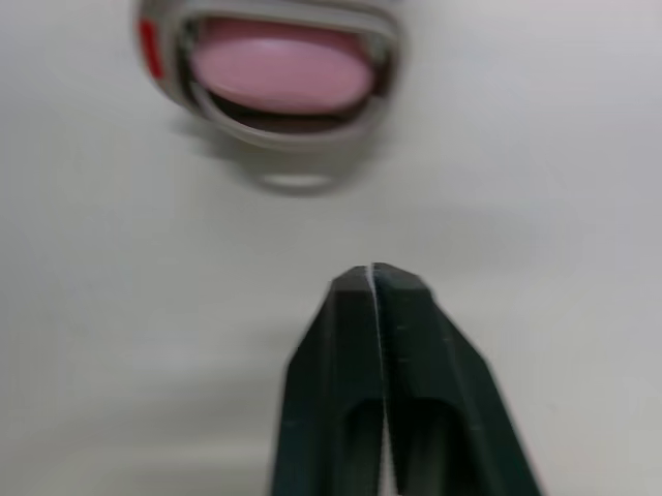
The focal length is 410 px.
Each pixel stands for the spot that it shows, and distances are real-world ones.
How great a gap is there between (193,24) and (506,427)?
11.5 centimetres

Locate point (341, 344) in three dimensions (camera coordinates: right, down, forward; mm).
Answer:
(1, 15, 65)

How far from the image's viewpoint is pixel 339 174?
14.3 centimetres

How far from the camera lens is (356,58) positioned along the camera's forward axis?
11.2cm

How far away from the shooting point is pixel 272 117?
11.8cm

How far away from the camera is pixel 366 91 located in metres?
0.118

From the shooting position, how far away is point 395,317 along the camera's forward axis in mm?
70

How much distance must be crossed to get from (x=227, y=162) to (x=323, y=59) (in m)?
0.049

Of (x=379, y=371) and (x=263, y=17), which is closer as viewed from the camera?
(x=379, y=371)

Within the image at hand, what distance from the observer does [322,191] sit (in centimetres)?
14.0

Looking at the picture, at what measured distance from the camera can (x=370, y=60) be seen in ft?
0.376

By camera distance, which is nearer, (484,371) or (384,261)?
(484,371)

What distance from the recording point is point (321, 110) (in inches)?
4.52

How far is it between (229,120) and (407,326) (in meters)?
0.080

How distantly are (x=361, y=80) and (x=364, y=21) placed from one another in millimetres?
15

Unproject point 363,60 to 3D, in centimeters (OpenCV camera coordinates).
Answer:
(0.9, -5.3, 11.3)

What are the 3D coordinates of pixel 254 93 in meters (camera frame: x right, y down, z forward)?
(-0.021, -0.042, 0.109)

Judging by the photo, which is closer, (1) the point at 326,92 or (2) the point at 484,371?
(2) the point at 484,371

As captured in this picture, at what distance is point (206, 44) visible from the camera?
10.7cm

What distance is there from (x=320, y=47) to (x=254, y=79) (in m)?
0.020
